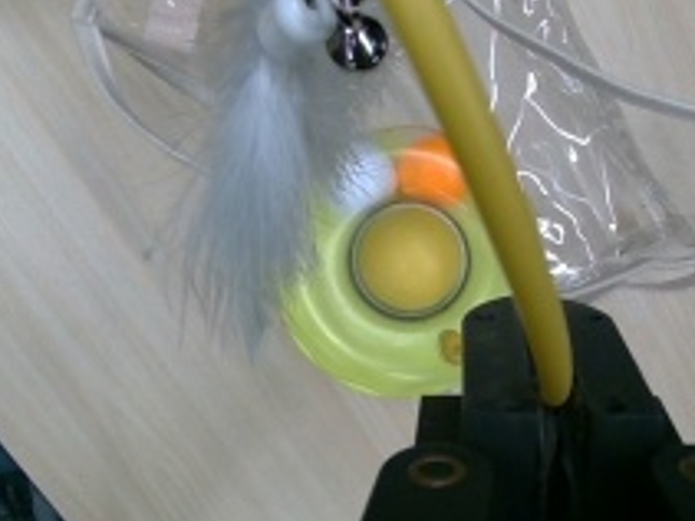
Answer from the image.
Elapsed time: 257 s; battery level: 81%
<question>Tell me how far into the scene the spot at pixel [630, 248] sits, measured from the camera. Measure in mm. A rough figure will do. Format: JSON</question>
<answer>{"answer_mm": 490}</answer>
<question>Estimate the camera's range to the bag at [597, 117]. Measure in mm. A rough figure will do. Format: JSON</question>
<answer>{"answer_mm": 481}</answer>
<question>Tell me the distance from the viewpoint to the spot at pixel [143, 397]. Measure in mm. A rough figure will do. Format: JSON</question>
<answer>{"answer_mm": 476}</answer>
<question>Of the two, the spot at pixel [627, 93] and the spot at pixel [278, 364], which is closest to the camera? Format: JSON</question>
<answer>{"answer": "spot at pixel [627, 93]"}</answer>
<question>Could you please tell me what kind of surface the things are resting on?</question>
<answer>They are resting on a pale surface with a light wood-grain look.</answer>
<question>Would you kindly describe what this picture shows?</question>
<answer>A black gripper holds a yellow rod-like object above a round green item with orange and white balls, beside a fluffy grey feathery piece with a shiny bell and some clear plastic.</answer>
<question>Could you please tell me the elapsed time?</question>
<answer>257 s</answer>
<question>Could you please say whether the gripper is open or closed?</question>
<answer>Closed on a yellow rod-like object.</answer>
